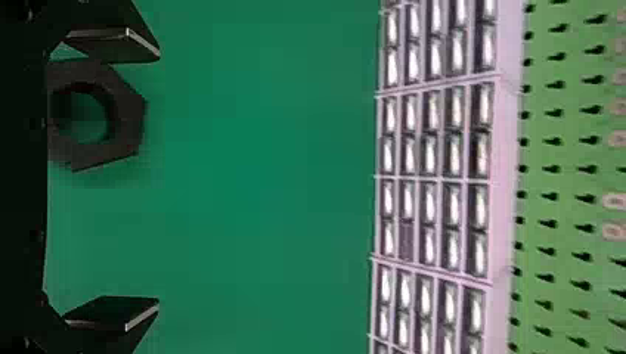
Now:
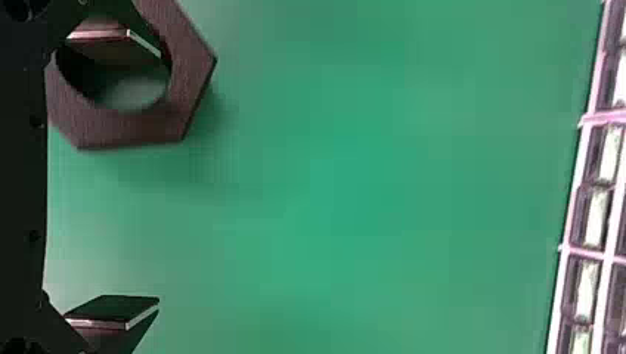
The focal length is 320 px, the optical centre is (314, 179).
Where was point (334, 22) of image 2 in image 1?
[207, 53]
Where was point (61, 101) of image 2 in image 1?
[56, 142]
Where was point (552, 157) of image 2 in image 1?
[362, 120]
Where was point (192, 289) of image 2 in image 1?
[147, 247]
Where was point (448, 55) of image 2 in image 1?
[286, 64]
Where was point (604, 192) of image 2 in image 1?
[391, 139]
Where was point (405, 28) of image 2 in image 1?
[255, 50]
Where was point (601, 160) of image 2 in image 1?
[388, 119]
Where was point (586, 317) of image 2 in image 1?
[390, 214]
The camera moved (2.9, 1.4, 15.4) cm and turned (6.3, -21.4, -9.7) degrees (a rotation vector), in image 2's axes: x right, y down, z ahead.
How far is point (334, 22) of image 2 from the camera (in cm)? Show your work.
Match in image 1: (207, 53)
Lens distortion: small
Without the rotation = (207, 53) rotated by (-6.3, 21.4, 9.7) degrees = (349, 91)
Parallax in y = 91 - 22 = 69 px
Pixels from centre = 91 - 179 = -88 px
Depth = (focal length * move down - pixels from centre * move ahead) / parallax = (320 * 1.4 - (-88) * 15.4) / 69 = (448 - (-1355.2)) / 69 = 1803.2 / 69 = 26.1 cm
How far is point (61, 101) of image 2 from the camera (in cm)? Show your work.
Match in image 1: (56, 142)
Lens distortion: small
Without the rotation = (56, 142) rotated by (-6.3, 21.4, 9.7) degrees = (219, 155)
Parallax in x = 219 - 61 = 158 px
Pixels from centre = 219 - 314 = -95 px
Depth = (focal length * move right - pixels from centre * move ahead) / parallax = (320 * 2.9 - (-95) * 15.4) / 158 = (928 - (-1463)) / 158 = 2391 / 158 = 15.1 cm
